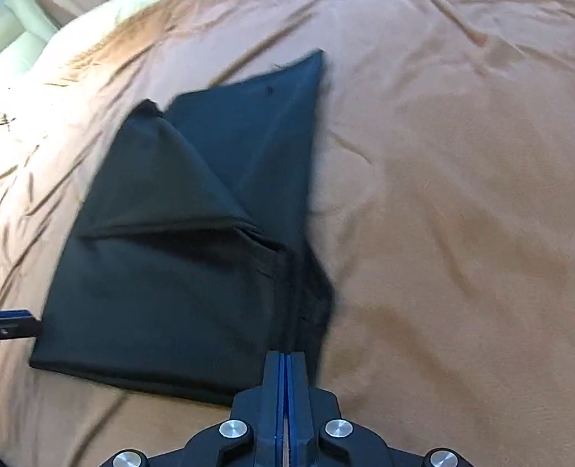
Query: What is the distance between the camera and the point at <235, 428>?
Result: ~74 millimeters
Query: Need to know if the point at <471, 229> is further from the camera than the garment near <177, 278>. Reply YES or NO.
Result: NO
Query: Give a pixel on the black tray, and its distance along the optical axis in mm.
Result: I can't spot any black tray.
